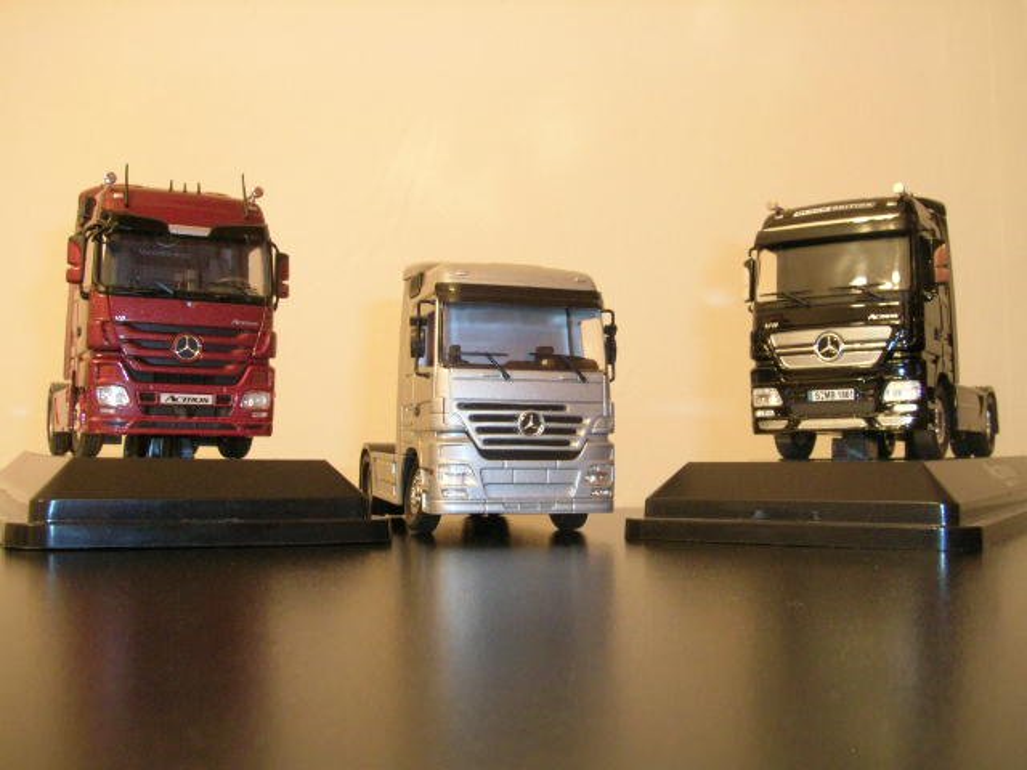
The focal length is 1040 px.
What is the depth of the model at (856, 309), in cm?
39.3
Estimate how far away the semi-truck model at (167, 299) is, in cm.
38.1
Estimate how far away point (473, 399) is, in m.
0.344
